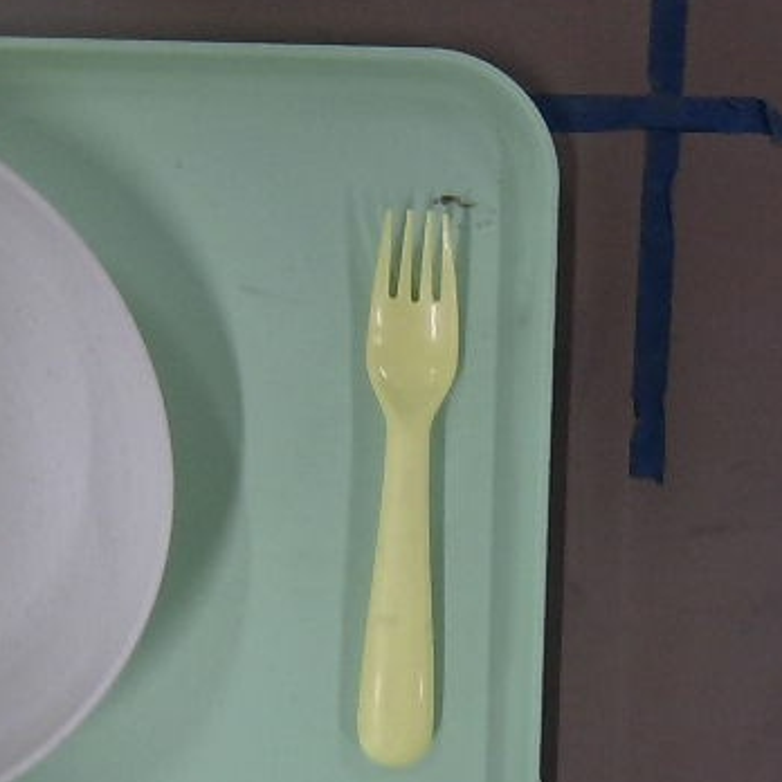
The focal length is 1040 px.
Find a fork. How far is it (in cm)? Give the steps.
Position in the image: (414, 313)
Edges: (402, 765), (415, 212)
Apparent span = sqrt((415 - 402)**2 + (765 - 212)**2) = 553 px
Physical span ~ 15.8 cm
Distance from the camera = focal length * physical span / apparent span = 1040 * 15.8 / 553 = 29.7 cm
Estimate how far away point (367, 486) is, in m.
0.297
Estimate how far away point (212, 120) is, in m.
0.282
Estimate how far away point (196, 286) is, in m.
0.287
